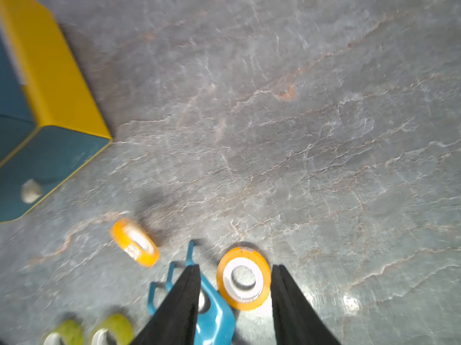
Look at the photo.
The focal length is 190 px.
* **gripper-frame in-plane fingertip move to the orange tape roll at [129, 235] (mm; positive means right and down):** -102, 51
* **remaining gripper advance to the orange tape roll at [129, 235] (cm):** 7.7
